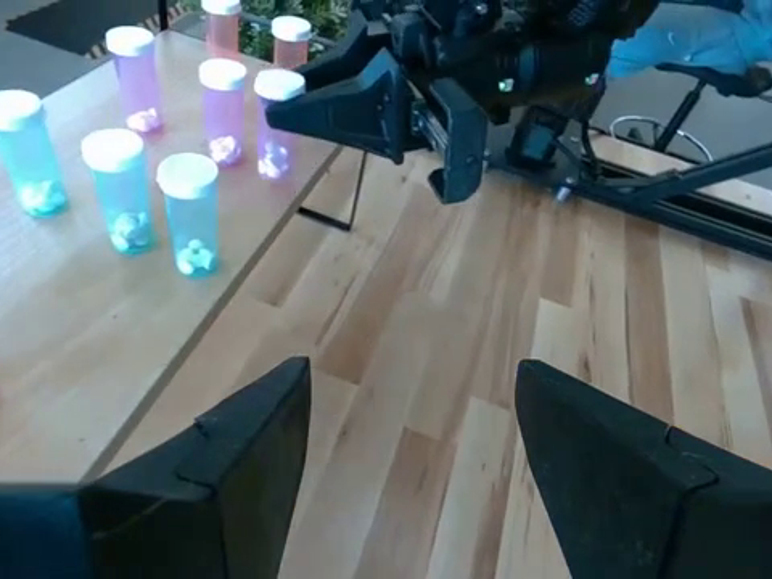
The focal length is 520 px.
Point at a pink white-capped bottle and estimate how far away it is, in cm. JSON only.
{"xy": [221, 71], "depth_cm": 30.6}
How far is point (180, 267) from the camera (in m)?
0.274
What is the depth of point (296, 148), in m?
0.370
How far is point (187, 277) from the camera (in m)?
0.276
